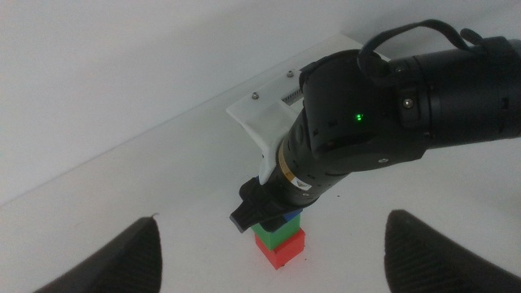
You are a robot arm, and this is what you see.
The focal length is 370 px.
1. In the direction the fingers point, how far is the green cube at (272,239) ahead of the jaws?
283 millimeters
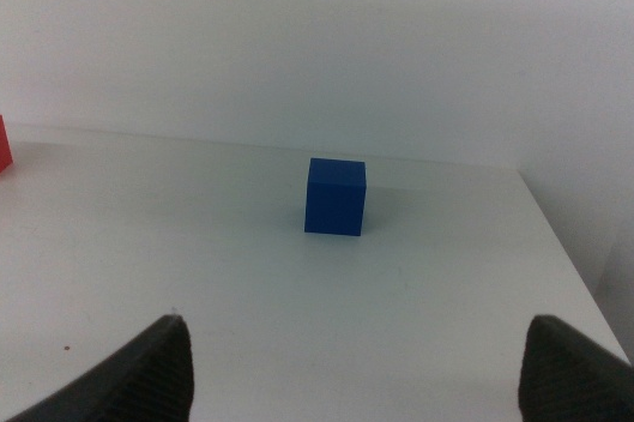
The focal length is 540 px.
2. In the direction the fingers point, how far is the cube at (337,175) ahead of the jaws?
360 millimeters
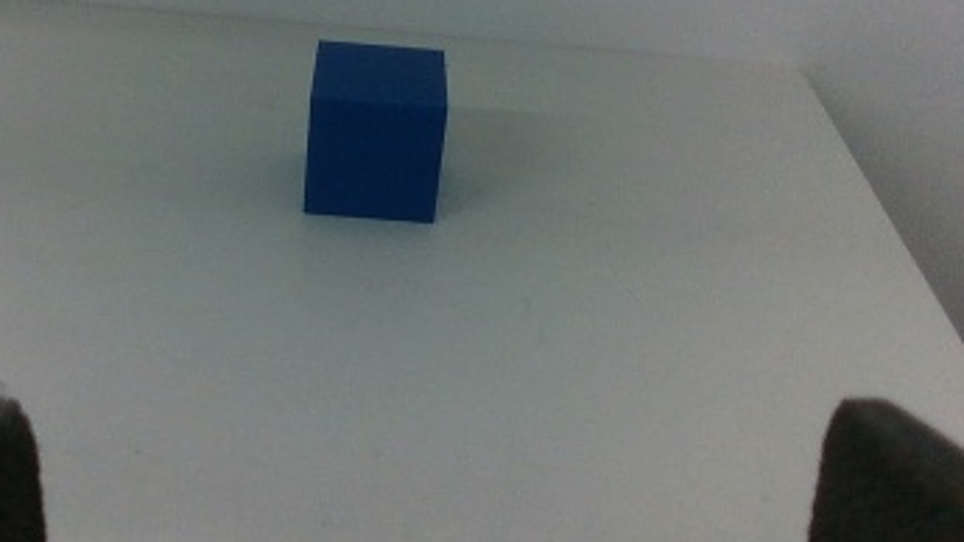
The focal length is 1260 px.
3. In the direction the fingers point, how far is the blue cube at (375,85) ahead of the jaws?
352 millimeters
